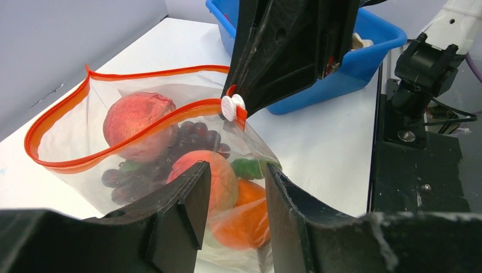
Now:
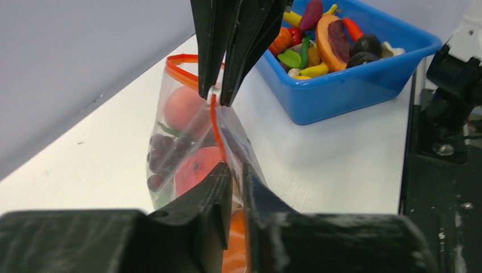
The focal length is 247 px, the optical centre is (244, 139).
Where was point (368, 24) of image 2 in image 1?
hidden
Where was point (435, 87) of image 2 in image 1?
[399, 78]
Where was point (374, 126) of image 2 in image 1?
[345, 115]
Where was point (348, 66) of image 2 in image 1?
hidden
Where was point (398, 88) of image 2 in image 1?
[367, 78]
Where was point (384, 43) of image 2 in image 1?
[354, 34]
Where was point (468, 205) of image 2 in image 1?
[427, 186]
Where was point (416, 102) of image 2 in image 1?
[383, 92]
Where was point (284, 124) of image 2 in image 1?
[260, 114]
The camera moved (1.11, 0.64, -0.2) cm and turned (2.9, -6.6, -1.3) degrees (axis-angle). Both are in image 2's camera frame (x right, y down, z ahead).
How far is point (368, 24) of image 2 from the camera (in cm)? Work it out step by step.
Same point in image 1: hidden, so can't triangulate
Depth by eye ≈ 58.5 cm
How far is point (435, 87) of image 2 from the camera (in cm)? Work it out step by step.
Same point in image 1: (399, 78)
Lens distortion: small
Corrected for the turn = (399, 78) rotated by (-2.9, 6.6, 1.3) degrees = (441, 91)
Shift in x = 441 − 435 = 6 px, too small to triangulate
Depth by eye ≈ 53.2 cm
